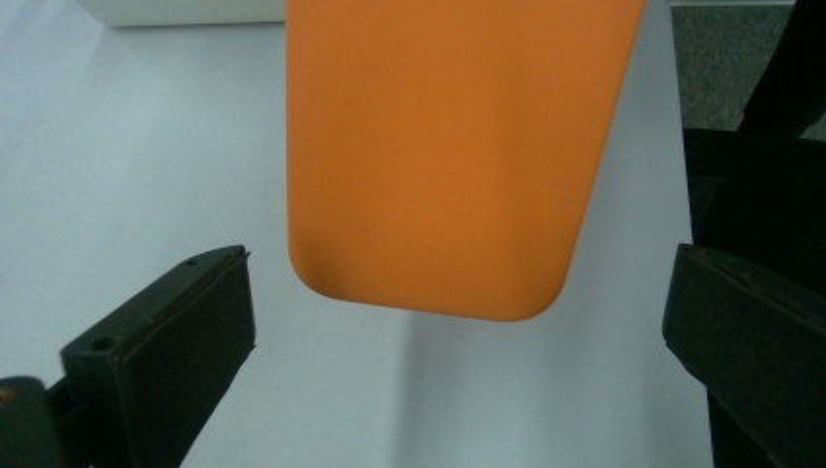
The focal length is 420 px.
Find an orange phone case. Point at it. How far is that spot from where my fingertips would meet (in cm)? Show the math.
Where the fingertips would meet: pixel (449, 261), depth ≈ 11.4 cm
Orange phone case: pixel (454, 92), depth ≈ 9.3 cm
Ahead = object depth - fingertip depth = 9.3 - 11.4 = -2.1 cm
Right of the fingertips ≈ 0.0 cm
Down from the fingertips ≈ -3.8 cm
Straight-line distance = √(ahead² + right² + down²) = √((-2.1)² + 0.0² + (-3.8)²) = 4.3 cm
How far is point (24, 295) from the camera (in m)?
0.221
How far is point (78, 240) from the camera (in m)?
0.229
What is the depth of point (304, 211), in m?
0.107
